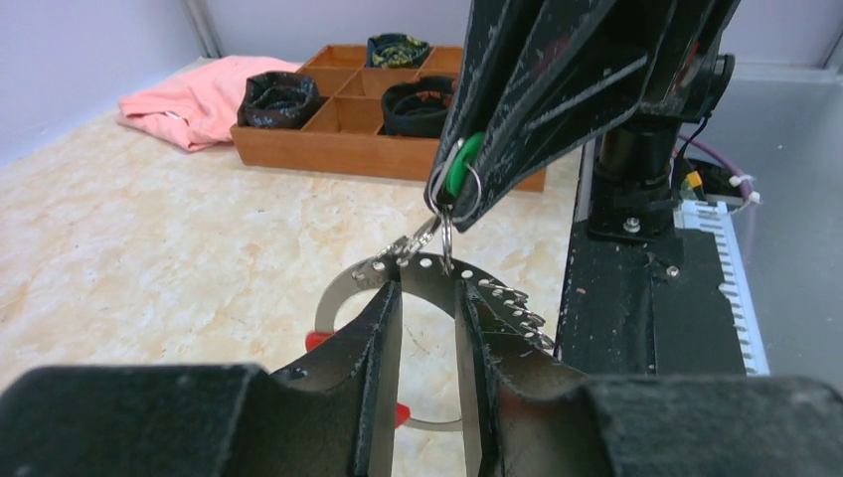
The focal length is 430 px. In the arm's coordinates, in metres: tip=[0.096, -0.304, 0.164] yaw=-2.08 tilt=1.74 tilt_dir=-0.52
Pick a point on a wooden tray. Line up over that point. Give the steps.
Wooden tray: pixel (341, 144)
Where the gripper would land: (428, 294)
Offset right in the picture: about -0.101 m
Offset up in the picture: about 0.306 m
Picture right, in the arm's axes = (cos(yaw), sin(yaw)) = (cos(-2.08), sin(-2.08)) = (-0.487, -0.873)
Picture up, in the arm's axes = (-sin(yaw), cos(yaw)) = (0.873, -0.487)
Move = offset right * picture right + offset up * picture up = -0.101 * (-0.487, -0.873) + 0.306 * (0.873, -0.487) = (0.316, -0.061) m
Goal = tip + move = (0.096, -0.304) + (0.316, -0.061) = (0.412, -0.365) m
Distance to move = sqrt(0.316^2 + (-0.061)^2) = 0.322 m
Lined up already (within 0.02 m)? 0.322 >= 0.02, so no
